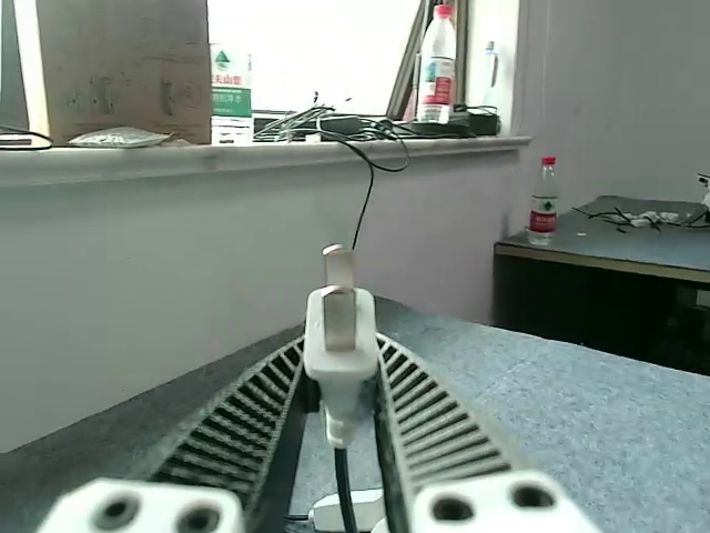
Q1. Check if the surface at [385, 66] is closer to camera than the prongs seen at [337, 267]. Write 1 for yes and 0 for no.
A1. 0

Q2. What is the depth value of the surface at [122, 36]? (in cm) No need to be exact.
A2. Looks like 52 centimetres.

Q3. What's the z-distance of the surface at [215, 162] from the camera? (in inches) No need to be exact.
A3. Approximately 22 inches.

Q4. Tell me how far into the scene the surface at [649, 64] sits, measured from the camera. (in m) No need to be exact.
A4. Depth: 1.73 metres.

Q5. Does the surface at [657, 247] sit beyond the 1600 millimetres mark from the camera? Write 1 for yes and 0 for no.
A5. 0

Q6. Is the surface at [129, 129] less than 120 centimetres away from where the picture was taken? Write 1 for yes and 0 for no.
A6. 1

